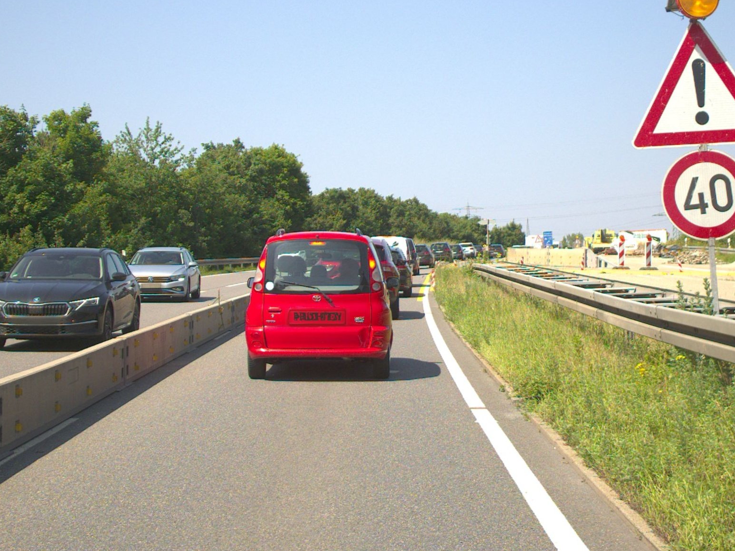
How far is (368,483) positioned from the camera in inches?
411

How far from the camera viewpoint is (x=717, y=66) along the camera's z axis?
13267 mm

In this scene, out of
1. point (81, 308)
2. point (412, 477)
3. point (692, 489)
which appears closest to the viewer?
point (692, 489)

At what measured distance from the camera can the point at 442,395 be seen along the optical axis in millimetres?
16454

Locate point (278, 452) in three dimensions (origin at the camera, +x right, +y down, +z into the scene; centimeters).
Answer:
(-65, 129, 1195)

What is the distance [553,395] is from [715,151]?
323cm

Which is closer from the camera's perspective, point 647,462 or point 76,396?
point 647,462

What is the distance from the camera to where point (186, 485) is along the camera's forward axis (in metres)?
10.3

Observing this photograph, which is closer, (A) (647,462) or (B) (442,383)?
(A) (647,462)

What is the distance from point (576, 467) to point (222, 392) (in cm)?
645

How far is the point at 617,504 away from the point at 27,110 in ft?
193

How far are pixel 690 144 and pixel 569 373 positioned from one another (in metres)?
3.69

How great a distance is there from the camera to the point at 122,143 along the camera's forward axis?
254ft

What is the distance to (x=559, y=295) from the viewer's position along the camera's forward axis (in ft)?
76.0

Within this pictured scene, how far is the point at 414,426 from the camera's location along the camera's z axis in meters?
13.6

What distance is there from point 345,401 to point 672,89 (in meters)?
4.63

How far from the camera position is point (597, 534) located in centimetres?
866

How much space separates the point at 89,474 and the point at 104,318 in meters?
13.4

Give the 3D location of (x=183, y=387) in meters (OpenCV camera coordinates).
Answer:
(-1.97, 1.18, 17.41)

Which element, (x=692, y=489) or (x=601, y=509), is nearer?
(x=692, y=489)

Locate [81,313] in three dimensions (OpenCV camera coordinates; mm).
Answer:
(-4209, 553, 23970)

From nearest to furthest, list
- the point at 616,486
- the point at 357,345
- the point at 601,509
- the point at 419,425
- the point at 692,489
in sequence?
1. the point at 692,489
2. the point at 601,509
3. the point at 616,486
4. the point at 419,425
5. the point at 357,345

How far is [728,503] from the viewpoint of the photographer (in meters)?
8.01
